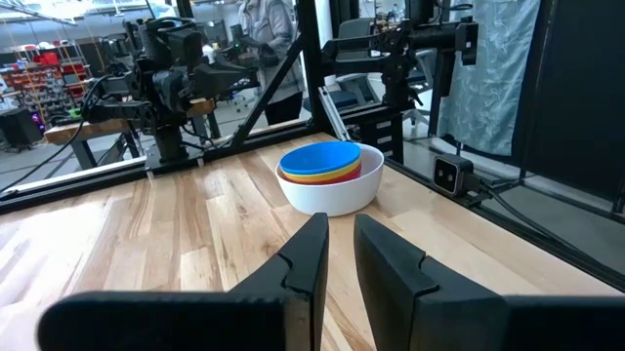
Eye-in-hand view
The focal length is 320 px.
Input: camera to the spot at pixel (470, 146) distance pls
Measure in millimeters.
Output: 2473 mm.
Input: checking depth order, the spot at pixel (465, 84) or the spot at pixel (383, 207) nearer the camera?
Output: The spot at pixel (383, 207) is nearer.
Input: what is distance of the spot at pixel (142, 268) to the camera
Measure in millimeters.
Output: 396 mm from the camera.
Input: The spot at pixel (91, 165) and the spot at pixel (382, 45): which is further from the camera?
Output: The spot at pixel (91, 165).
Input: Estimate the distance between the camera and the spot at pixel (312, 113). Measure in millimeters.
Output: About 808 mm.
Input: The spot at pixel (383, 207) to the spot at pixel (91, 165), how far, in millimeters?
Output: It comes to 1491 mm.
